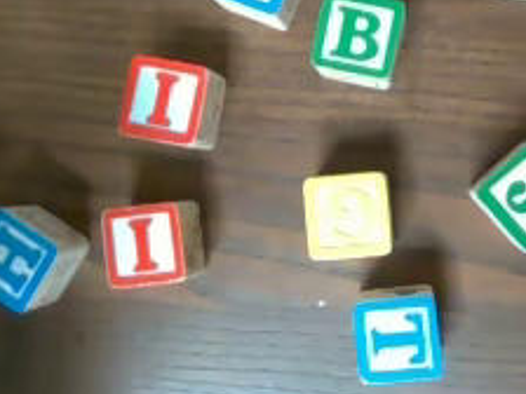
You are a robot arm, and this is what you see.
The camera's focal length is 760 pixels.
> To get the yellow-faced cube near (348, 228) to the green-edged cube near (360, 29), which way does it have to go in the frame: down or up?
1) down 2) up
2) up
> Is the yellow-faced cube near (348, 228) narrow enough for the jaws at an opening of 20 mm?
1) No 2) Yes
1) No
